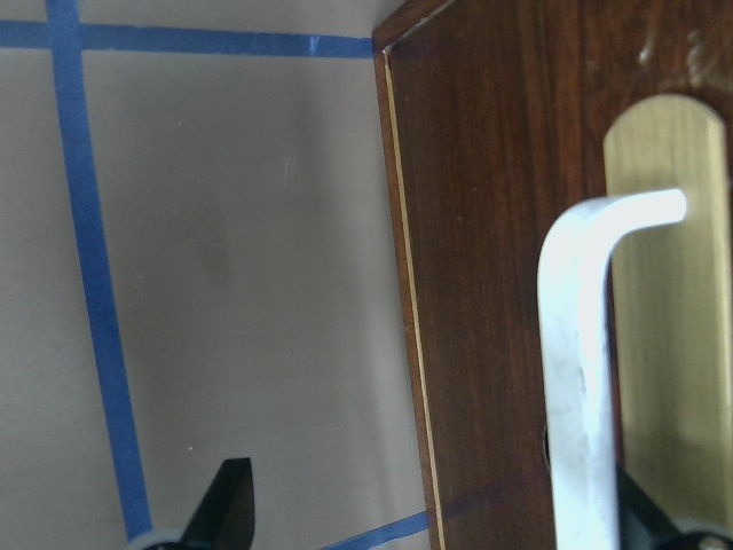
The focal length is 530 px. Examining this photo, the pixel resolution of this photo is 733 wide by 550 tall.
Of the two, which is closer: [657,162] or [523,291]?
[657,162]

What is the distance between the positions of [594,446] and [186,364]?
169mm

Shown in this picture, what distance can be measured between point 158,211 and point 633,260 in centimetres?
17.7

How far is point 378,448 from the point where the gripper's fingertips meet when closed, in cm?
11.0

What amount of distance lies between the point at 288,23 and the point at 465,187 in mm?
112

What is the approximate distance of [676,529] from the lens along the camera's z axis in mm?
110

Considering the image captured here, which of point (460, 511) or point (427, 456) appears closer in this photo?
point (460, 511)

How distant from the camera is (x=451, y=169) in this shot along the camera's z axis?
20.9cm

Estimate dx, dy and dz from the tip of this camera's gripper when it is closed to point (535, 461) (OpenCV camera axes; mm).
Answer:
(47, 8, 30)

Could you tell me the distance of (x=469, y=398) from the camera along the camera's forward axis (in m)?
0.22

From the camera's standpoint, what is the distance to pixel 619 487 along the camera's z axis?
0.12 meters

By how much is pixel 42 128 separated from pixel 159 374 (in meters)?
0.10

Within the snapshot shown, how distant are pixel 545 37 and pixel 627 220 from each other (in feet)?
0.23

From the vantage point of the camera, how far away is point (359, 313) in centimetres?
25.8

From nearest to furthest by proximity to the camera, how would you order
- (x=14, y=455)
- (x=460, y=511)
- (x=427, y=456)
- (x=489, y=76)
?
(x=489, y=76)
(x=14, y=455)
(x=460, y=511)
(x=427, y=456)

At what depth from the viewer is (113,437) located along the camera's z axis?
21.6 centimetres

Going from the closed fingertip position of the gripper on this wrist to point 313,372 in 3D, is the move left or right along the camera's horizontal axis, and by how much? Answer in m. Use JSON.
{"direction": "left", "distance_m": 0.039}

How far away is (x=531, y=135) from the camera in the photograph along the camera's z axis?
0.17 metres

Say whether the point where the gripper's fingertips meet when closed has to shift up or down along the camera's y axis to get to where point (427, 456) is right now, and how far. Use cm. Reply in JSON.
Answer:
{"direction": "down", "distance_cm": 3.2}

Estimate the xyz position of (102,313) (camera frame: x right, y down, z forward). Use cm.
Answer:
(-10.6, 1.4, 21.2)

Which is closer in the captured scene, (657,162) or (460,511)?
(657,162)

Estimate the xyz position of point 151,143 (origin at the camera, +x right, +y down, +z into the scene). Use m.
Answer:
(-0.089, -0.054, 0.216)

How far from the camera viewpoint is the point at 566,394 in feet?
0.39

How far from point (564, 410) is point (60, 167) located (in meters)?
0.20

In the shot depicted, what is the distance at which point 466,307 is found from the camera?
0.21 metres

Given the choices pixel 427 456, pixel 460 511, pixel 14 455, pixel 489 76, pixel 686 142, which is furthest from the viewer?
pixel 427 456

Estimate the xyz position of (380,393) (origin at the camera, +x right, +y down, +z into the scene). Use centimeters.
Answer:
(0.6, 5.8, 26.5)
